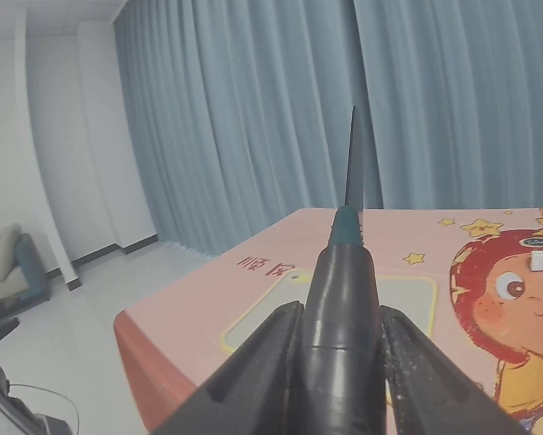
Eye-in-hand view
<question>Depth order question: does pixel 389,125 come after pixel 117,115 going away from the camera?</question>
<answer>no</answer>
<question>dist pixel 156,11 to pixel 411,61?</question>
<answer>about 233.5 centimeters</answer>
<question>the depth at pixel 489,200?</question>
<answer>about 81.9 centimeters</answer>
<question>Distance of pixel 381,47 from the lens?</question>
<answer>about 87.6 centimeters</answer>
